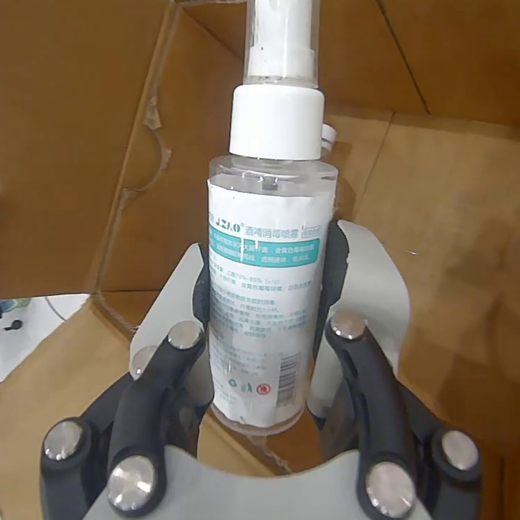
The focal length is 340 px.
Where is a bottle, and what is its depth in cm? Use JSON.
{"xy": [274, 190], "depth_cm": 8.5}
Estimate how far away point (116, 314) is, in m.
0.248
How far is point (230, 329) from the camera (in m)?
0.104
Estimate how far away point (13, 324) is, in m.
2.169
